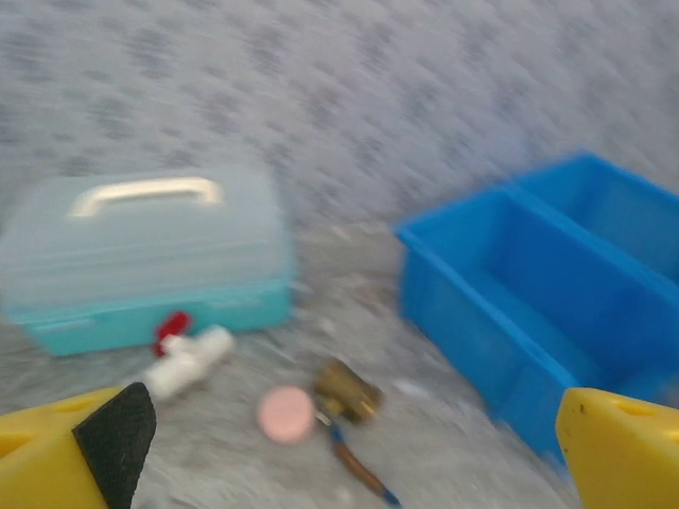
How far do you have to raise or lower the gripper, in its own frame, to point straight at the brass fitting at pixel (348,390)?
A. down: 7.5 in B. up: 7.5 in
A
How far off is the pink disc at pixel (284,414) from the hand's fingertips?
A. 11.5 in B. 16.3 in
A
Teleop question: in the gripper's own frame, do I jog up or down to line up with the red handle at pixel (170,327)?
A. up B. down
B
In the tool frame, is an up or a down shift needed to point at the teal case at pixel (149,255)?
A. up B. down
B
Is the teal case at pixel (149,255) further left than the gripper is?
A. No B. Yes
B
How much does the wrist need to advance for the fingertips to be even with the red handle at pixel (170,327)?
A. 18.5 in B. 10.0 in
B
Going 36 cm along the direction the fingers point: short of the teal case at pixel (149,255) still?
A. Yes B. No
B
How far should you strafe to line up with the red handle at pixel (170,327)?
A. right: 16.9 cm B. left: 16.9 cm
B
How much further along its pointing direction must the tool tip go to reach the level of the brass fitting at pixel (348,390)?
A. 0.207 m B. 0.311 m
A
